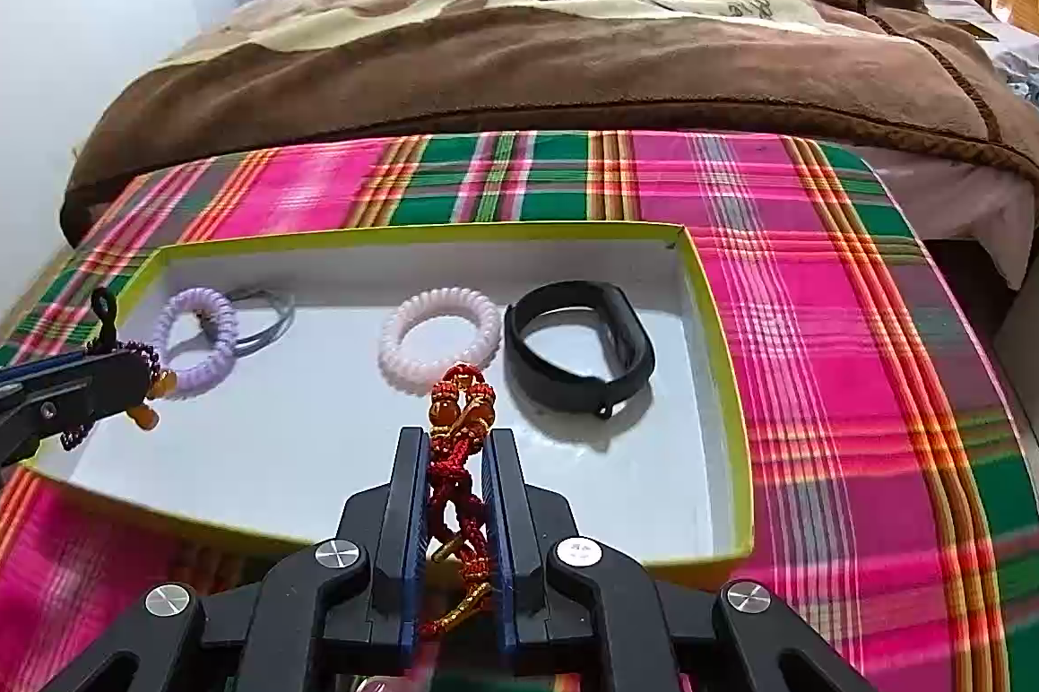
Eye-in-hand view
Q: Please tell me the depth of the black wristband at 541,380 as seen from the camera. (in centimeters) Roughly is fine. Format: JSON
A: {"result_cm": 20}
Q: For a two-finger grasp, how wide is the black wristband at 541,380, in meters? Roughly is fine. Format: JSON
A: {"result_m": 0.06}
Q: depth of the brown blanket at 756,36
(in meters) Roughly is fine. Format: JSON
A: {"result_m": 0.67}
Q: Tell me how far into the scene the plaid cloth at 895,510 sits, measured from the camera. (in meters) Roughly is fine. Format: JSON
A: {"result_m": 0.14}
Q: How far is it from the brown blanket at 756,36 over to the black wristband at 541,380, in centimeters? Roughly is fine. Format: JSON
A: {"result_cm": 78}
